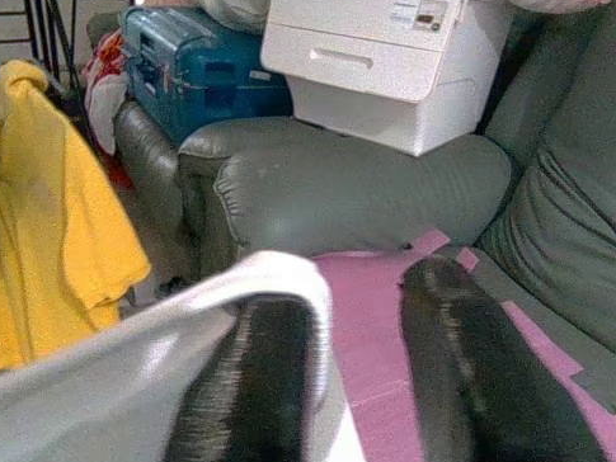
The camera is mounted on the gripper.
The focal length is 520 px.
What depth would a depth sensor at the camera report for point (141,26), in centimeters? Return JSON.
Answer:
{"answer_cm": 127.0}
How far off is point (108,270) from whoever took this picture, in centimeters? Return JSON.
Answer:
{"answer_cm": 74.6}
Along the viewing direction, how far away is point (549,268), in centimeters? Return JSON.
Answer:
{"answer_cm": 90.2}
